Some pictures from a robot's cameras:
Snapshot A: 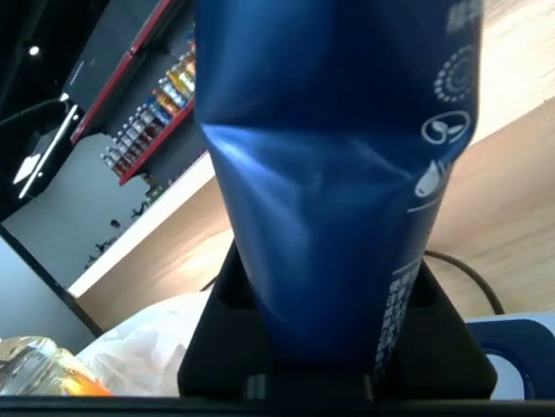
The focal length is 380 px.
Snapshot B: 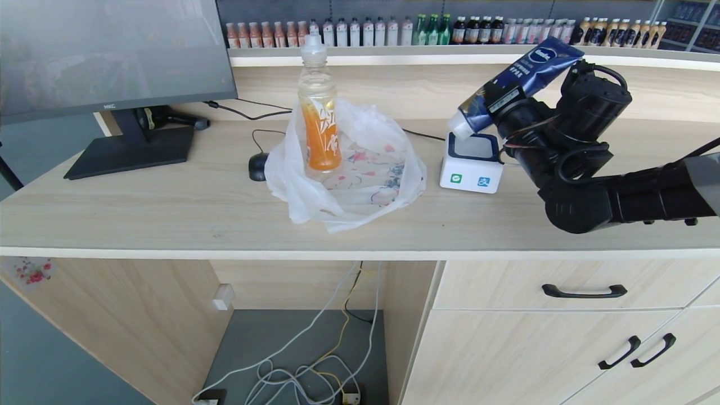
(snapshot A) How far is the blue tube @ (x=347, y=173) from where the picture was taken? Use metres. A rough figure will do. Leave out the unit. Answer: 0.05
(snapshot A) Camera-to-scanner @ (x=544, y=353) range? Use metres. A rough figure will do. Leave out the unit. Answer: 0.12
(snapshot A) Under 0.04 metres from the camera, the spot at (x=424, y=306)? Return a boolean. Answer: false
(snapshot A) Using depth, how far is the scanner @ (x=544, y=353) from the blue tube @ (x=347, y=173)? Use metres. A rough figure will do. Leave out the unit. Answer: 0.11
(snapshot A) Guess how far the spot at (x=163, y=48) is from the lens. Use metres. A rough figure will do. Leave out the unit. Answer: 2.15
